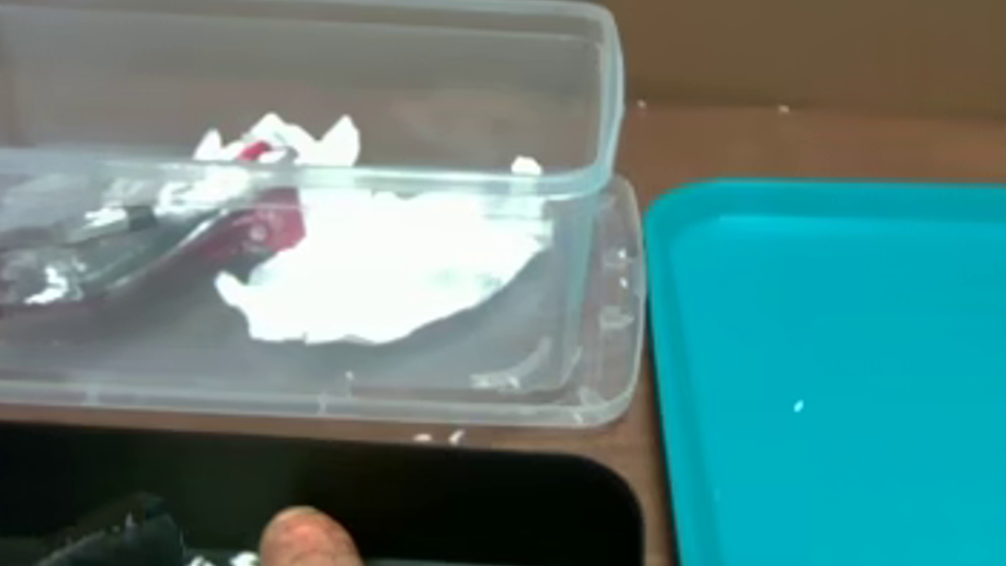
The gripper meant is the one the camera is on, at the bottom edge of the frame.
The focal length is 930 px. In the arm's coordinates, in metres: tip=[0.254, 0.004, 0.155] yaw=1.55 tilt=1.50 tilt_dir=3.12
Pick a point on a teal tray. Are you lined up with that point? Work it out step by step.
Teal tray: at (973, 364)
Where the gripper would land, going straight down: below the picture
Gap right in the picture ≈ 0.155 m
Gap up in the picture ≈ 0.240 m
Picture right, in the arm's axes = (cos(yaw), sin(yaw)) = (cos(1.55), sin(1.55)) = (0.021, 1.000)
Picture up, in the arm's axes = (-sin(yaw), cos(yaw)) = (-1.000, 0.021)
Move = gap right × picture right + gap up × picture up = 0.155 × (0.021, 1.000) + 0.240 × (-1.000, 0.021) = (-0.237, 0.160) m
Target = tip + move = (0.254, 0.004) + (-0.237, 0.160) = (0.017, 0.164) m
Distance to move = √((-0.237)² + 0.160²) = 0.286 m
Lined up (within 0.02 m)? 0.286 ≥ 0.02, so no
